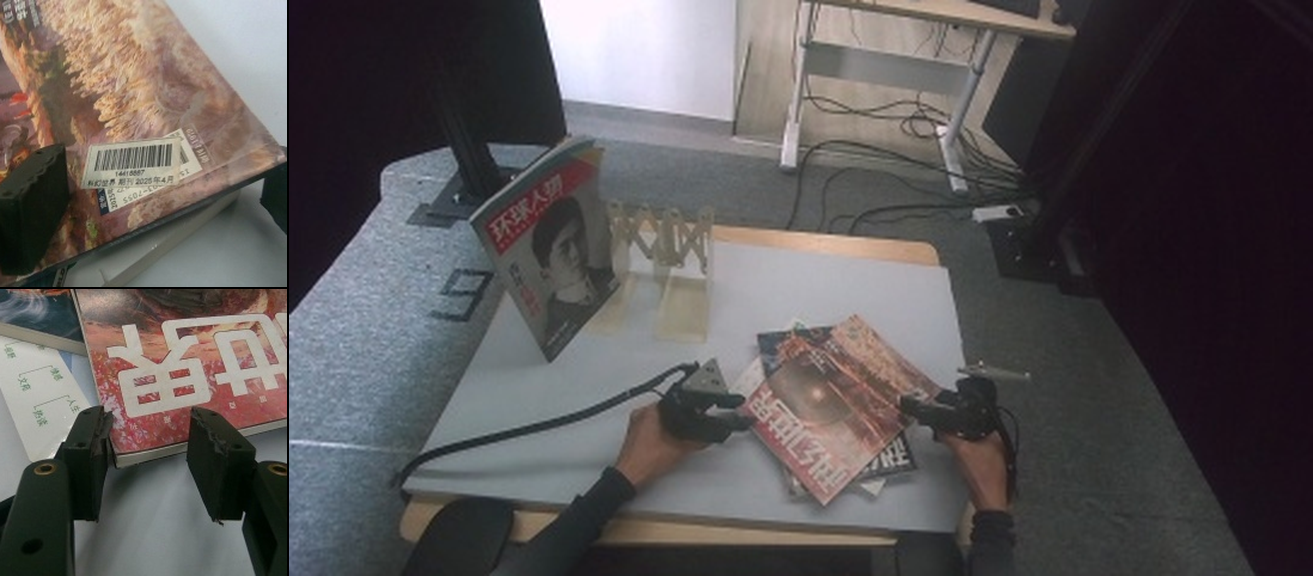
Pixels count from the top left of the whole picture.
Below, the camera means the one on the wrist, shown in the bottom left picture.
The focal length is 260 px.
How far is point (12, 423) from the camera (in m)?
0.127
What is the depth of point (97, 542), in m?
0.102
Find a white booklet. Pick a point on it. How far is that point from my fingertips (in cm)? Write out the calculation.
Where the fingertips would meet: pixel (142, 421), depth ≈ 10.8 cm
White booklet: pixel (30, 391), depth ≈ 11.7 cm
Forward = object depth − fingertip depth = 11.7 − 10.8 = 0.9 cm
Right of the fingertips ≈ -5.0 cm
Down from the fingertips ≈ -1.4 cm
Distance = √(forward² + right² + down²) = √(0.9² + (-5.0)² + (-1.4)²) = 5.3 cm
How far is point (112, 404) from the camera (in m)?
0.101
